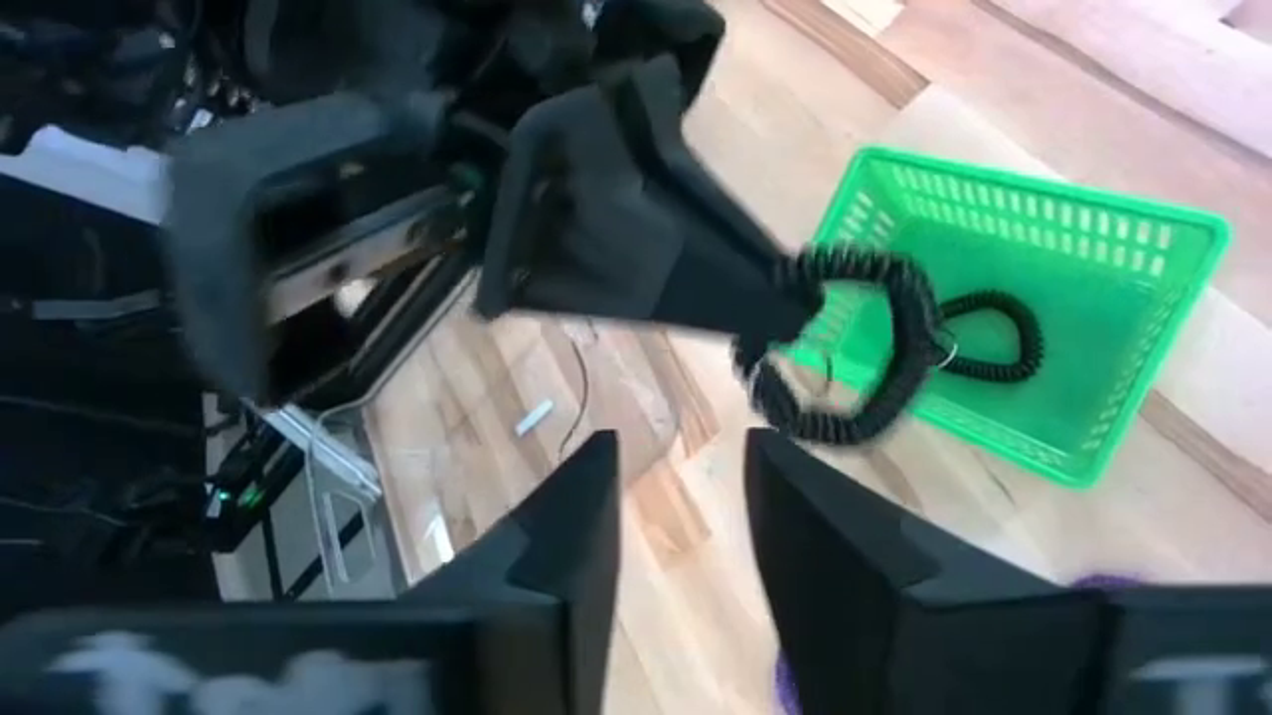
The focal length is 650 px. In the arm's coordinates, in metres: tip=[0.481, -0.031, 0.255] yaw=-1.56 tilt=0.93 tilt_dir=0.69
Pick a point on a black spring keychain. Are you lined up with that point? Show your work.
Black spring keychain: at (867, 267)
Spot straight below the gripper: (1016, 527)
Error right in the image ~ 0.018 m, ignoring height (the point only appears left of the landing spot because of the viewpoint)
Error up in the image ~ 0.048 m
Image right, in the arm's axes = (cos(yaw), sin(yaw)) = (cos(-1.56), sin(-1.56)) = (0.011, -1.000)
Image up, in the arm's axes = (-sin(yaw), cos(yaw)) = (1.000, 0.011)
Move = error right * image right + error up * image up = 0.018 * (0.011, -1.000) + 0.048 * (1.000, 0.011) = (0.048, -0.017) m
Target = tip + move = (0.481, -0.031) + (0.048, -0.017) = (0.529, -0.048) m
Length of the move = sqrt(0.048**2 + (-0.017)**2) = 0.051 m
Lined up (within 0.02 m)? 0.051 >= 0.02, so no
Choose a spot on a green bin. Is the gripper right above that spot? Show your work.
Green bin: at (1106, 257)
Spot straight below the gripper: (1016, 527)
Error right in the image ~ 0.057 m
Error up in the image ~ 0.115 m
Image right, in the arm's axes = (cos(yaw), sin(yaw)) = (cos(-1.56), sin(-1.56)) = (0.011, -1.000)
Image up, in the arm's axes = (-sin(yaw), cos(yaw)) = (1.000, 0.011)
Move = error right * image right + error up * image up = 0.057 * (0.011, -1.000) + 0.115 * (1.000, 0.011) = (0.116, -0.056) m
Target = tip + move = (0.481, -0.031) + (0.116, -0.056) = (0.597, -0.087) m
Length of the move = sqrt(0.116**2 + (-0.056)**2) = 0.129 m
Lined up (within 0.02 m)? 0.129 >= 0.02, so no
